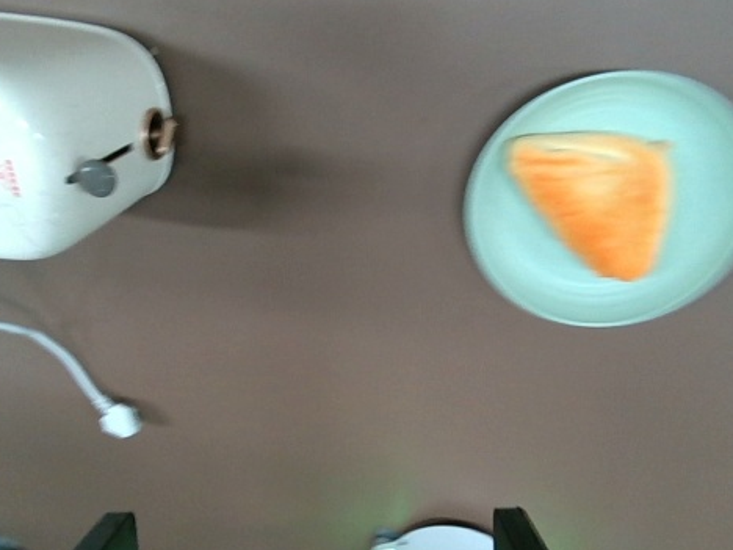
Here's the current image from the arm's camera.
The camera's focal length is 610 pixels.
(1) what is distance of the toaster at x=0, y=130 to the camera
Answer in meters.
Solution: ~0.348 meters
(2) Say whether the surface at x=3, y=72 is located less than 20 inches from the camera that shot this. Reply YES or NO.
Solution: YES
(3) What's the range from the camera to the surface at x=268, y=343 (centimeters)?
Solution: ~59.3 centimeters
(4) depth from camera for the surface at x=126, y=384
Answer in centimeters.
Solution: ~65.8 centimeters
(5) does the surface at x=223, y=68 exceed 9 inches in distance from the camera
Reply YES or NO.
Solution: YES
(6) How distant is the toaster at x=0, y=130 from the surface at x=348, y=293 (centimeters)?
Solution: ~29.8 centimeters
